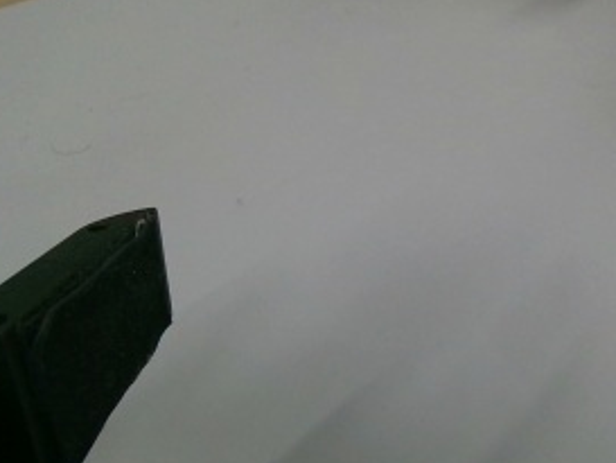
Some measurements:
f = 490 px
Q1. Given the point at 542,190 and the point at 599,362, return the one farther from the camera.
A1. point at 542,190

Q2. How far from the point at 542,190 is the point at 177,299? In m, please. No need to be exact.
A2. 0.13

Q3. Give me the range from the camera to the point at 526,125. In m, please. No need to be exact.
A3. 0.20

